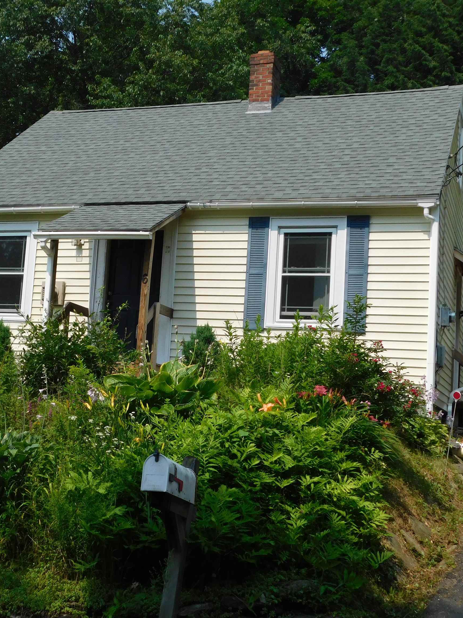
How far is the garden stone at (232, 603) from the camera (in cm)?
625.0
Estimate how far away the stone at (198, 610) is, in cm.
625.0
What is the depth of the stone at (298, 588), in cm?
640.0
